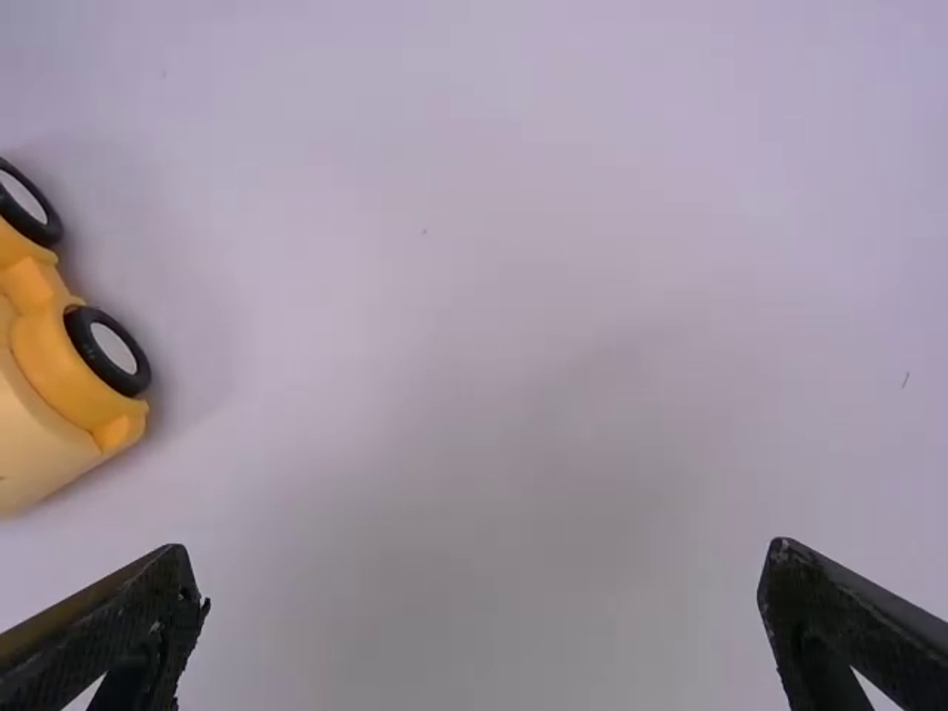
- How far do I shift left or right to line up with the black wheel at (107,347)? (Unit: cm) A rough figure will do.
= left 9
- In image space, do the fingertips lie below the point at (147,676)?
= no
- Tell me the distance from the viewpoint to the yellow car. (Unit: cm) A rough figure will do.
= 13
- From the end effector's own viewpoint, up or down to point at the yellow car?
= up
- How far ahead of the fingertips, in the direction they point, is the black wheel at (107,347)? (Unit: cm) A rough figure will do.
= 6
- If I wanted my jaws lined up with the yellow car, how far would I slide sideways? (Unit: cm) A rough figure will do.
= left 9
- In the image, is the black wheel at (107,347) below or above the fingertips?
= above
